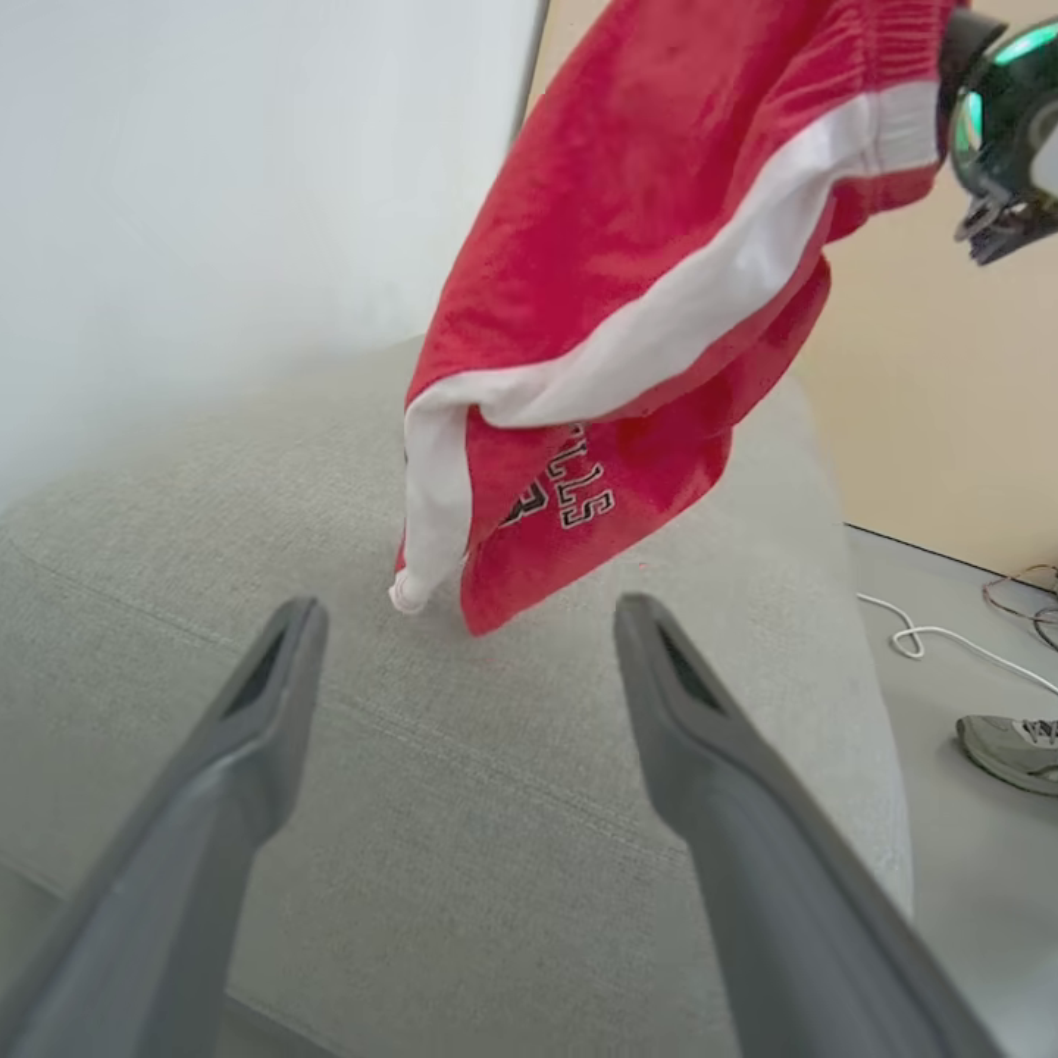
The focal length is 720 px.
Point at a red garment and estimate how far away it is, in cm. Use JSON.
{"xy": [728, 130], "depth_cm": 19.5}
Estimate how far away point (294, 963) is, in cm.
37.1
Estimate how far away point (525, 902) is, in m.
0.313
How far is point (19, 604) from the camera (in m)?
0.380
